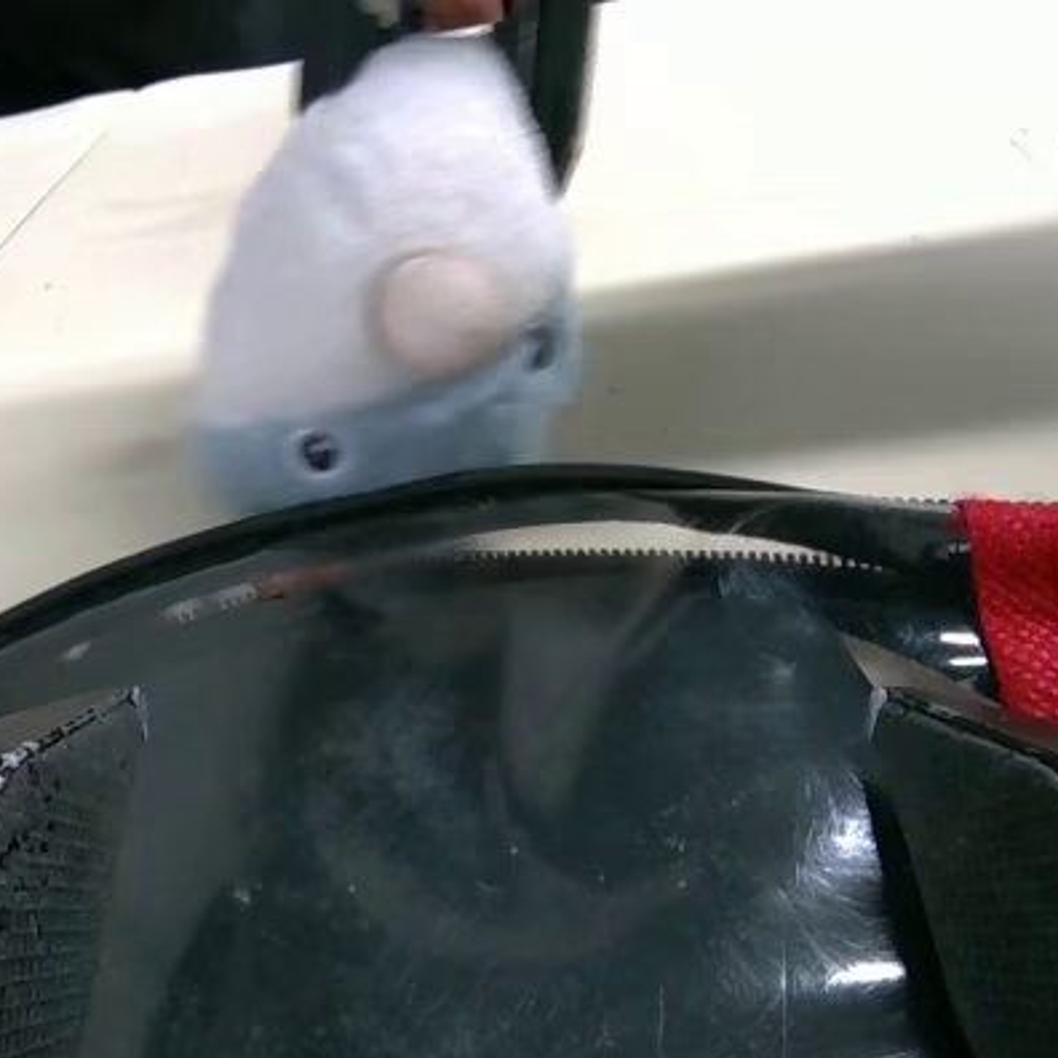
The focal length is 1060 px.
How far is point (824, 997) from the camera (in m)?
0.093
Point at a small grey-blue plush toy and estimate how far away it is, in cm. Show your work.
Location: (391, 335)
Edge pixels: (334, 95), (406, 479)
Apparent span = sqrt((406 - 334)^2 + (479 - 95)^2) = 391 px
Actual span ≈ 5.2 cm
Depth = focal length * actual span / apparent span = 1060 * 5.2 / 391 = 14.1 cm
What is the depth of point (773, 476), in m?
0.164
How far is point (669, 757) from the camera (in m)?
0.117
